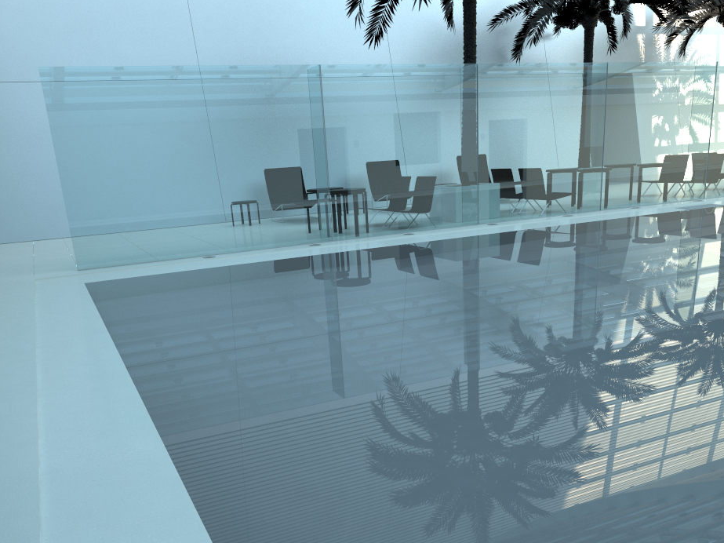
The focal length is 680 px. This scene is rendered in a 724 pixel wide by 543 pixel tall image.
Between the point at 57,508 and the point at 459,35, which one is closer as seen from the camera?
the point at 57,508

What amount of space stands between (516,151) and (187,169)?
5.85 meters

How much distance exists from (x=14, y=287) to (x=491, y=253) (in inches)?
242

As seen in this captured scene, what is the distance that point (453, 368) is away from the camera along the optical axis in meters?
4.41

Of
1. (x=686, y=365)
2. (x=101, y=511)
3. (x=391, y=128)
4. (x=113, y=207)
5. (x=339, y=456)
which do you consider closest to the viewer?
(x=101, y=511)

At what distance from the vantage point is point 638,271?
24.3ft

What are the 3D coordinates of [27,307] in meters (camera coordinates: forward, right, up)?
(7.24, -3.51, -0.39)

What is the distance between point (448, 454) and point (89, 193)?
8.18 metres

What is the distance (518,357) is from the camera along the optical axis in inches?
180

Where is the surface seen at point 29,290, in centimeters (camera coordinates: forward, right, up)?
(837, -403, -24)

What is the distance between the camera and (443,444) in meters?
3.21

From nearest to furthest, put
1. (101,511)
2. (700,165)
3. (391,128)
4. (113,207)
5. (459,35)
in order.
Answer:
(101,511)
(113,207)
(391,128)
(700,165)
(459,35)

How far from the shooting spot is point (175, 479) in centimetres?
299

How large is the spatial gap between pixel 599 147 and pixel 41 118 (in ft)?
37.8

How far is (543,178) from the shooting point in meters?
13.1

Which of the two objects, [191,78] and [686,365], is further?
[191,78]

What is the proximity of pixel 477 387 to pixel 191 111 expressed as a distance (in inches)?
300

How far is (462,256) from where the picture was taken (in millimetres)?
9208

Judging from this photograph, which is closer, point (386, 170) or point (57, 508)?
point (57, 508)

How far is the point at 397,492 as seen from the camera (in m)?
2.75

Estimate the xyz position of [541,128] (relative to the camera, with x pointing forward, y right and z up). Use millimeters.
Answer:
(12925, 3237, 2531)

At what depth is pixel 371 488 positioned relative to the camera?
2.80 metres

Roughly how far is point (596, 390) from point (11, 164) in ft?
47.5
